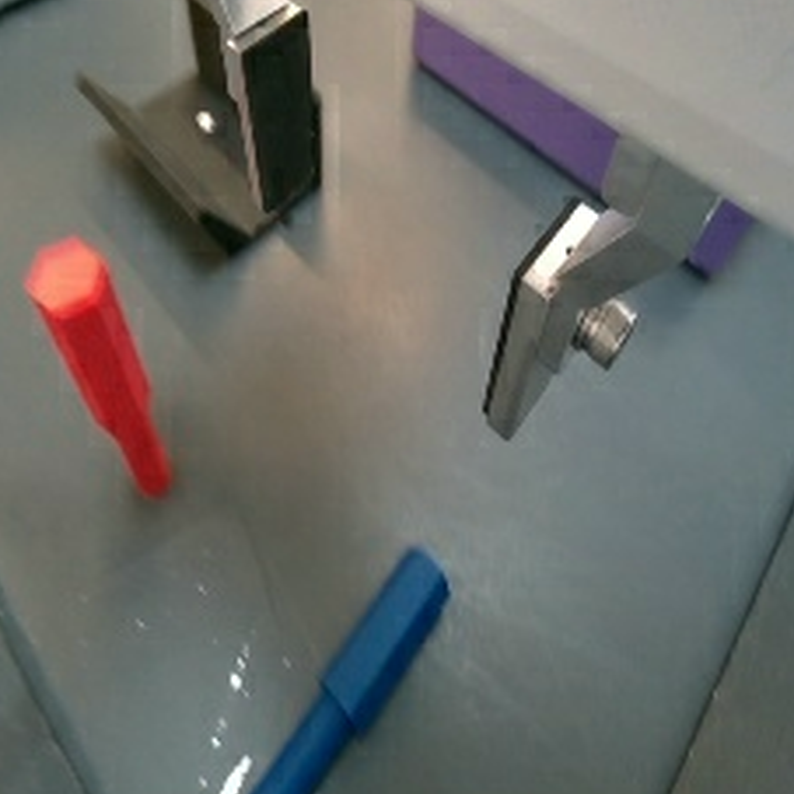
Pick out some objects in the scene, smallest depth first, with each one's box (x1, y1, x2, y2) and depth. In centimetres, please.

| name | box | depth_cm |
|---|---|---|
| red plastic peg | [24, 238, 171, 497] | 16.7 |
| purple block | [413, 10, 752, 276] | 33.4 |

